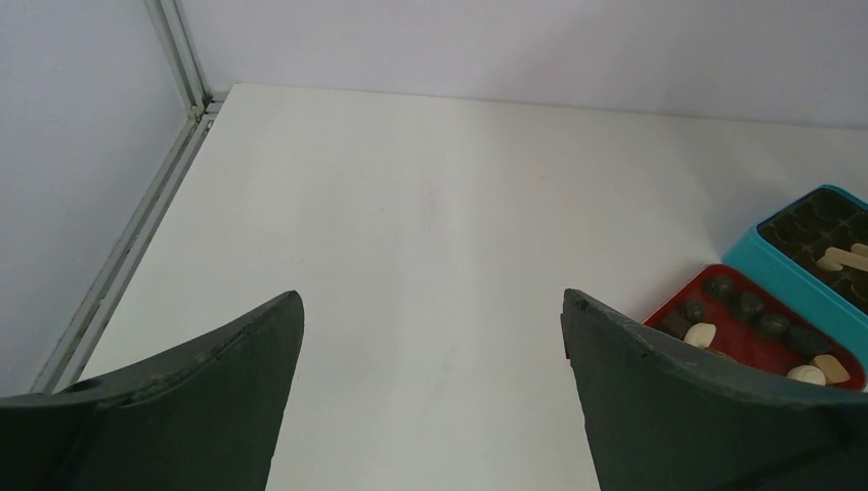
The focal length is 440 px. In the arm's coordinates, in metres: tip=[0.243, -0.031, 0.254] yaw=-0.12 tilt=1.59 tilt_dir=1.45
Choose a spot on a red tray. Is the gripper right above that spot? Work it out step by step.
Red tray: at (767, 355)
Going straight down, the gripper lands at: (406, 481)
Gap right in the image ≈ 0.358 m
Gap up in the image ≈ 0.117 m
Image right, in the arm's axes = (cos(yaw), sin(yaw)) = (cos(-0.12), sin(-0.12)) = (0.993, -0.120)
Image up, in the arm's axes = (-sin(yaw), cos(yaw)) = (0.120, 0.993)
Move = gap right × image right + gap up × image up = 0.358 × (0.993, -0.120) + 0.117 × (0.120, 0.993) = (0.370, 0.073) m
Goal = tip + move = (0.243, -0.031) + (0.370, 0.073) = (0.613, 0.042) m
Distance to move = √(0.370² + 0.073²) = 0.377 m
Lined up (within 0.02 m)? 0.377 ≥ 0.02, so no
